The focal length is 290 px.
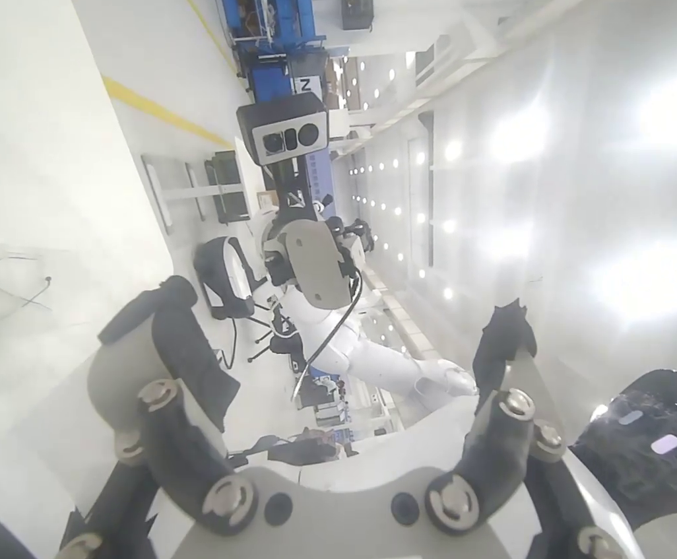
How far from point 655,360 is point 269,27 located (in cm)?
713.0

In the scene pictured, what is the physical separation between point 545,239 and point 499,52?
3.060 metres

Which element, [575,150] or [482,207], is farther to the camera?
[482,207]

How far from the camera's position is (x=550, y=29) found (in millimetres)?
4133

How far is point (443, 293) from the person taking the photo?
607.0 cm

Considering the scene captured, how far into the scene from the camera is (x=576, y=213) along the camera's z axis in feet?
12.576

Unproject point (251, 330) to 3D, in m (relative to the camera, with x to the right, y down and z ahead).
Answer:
(-1.018, 0.617, 3.487)

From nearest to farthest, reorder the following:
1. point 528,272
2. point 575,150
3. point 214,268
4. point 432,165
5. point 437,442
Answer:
1. point 437,442
2. point 214,268
3. point 575,150
4. point 528,272
5. point 432,165

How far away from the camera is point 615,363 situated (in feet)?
11.279

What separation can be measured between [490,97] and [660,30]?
2004mm

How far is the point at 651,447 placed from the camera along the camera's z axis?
15.92 inches

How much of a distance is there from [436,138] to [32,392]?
22.262 ft

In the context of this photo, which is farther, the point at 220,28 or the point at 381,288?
the point at 381,288

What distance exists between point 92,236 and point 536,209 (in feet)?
16.808

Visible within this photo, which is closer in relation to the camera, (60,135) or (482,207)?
(60,135)

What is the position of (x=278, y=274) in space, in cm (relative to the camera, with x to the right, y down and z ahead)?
(-4.4, -0.3, 22.0)

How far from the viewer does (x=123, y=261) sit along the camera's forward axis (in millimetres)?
533

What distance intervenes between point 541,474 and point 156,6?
3.737 metres

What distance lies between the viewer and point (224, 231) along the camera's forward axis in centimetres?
320.4

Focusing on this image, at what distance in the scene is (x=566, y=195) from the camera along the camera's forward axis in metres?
3.929

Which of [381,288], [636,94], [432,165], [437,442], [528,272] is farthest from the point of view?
[381,288]

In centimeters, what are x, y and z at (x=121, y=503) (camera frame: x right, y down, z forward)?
(-5.2, 5.4, 6.9)

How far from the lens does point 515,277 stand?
15.081ft
